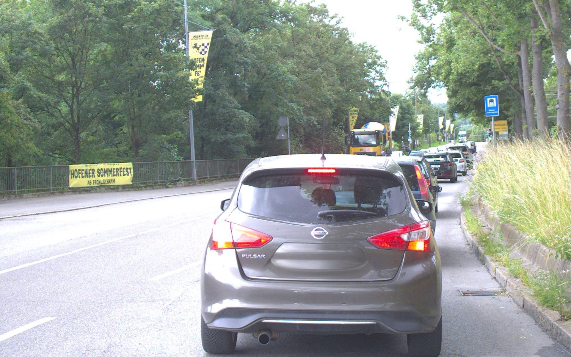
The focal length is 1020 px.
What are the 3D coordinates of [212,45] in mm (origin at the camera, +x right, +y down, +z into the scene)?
(-3512, -6354, 50385)

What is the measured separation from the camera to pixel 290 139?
6983cm

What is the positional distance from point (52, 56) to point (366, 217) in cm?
3897

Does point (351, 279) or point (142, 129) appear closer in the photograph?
point (351, 279)

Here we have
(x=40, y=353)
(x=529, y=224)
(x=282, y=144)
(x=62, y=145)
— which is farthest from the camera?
(x=282, y=144)

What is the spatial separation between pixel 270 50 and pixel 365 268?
177 feet

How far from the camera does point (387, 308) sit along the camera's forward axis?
6.91 meters

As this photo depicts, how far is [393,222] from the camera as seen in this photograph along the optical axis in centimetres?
720

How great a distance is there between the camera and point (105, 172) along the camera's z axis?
42130mm

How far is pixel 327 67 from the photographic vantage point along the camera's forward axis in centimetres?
7200

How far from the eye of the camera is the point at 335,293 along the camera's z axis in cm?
694

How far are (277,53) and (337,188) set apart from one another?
55505 mm

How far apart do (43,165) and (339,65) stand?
42.6 metres

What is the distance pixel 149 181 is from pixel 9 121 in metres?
7.17

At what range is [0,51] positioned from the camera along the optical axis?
36.7m

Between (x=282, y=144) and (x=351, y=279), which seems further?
(x=282, y=144)

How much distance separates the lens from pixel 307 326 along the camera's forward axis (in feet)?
22.6

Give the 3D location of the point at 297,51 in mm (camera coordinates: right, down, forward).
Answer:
(974, -8587, 71145)

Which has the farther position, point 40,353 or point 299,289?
point 40,353

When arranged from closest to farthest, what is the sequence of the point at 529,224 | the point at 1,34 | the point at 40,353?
the point at 40,353, the point at 529,224, the point at 1,34

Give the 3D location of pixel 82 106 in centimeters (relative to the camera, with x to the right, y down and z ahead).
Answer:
(-916, -308, 4646)

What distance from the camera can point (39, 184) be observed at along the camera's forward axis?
44.7 m

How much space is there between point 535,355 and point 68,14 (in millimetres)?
41057
